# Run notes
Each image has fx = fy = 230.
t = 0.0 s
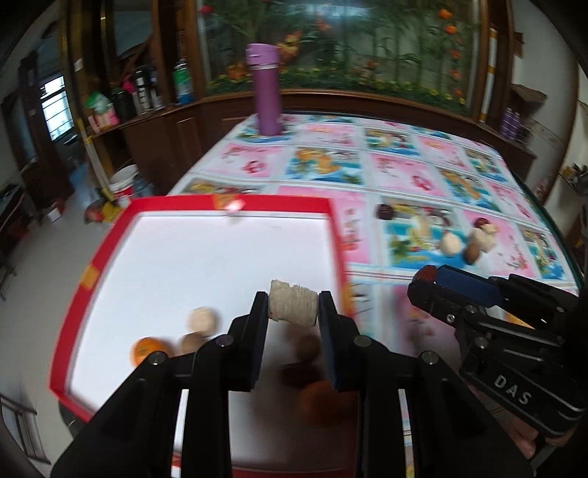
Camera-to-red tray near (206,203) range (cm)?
approximately 25.3 centimeters
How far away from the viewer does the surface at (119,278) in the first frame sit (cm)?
approximately 19.3 centimeters
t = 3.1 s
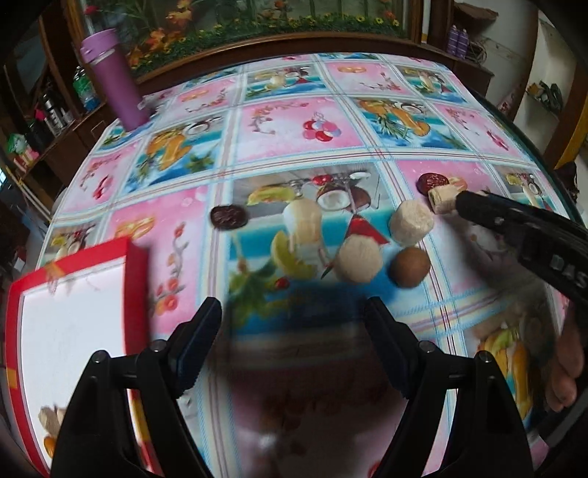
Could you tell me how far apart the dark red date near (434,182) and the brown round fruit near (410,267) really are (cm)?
approximately 8.2 centimeters
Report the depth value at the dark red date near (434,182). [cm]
approximately 14.6 centimeters
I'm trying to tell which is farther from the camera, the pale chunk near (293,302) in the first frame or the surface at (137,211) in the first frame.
the surface at (137,211) in the first frame
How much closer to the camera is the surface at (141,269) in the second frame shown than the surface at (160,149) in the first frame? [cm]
107.1 centimeters
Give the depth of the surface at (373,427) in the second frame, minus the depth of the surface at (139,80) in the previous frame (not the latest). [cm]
-94.1 centimeters
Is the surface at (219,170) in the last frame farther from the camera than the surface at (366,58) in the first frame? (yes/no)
no
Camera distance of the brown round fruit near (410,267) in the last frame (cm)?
approximately 11.3 centimeters
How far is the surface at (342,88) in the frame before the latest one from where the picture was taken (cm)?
approximately 106.0 centimeters
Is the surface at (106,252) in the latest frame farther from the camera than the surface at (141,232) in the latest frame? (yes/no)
no
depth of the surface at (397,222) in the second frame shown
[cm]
approximately 12.9 centimeters
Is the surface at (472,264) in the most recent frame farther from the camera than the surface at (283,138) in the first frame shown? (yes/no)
no
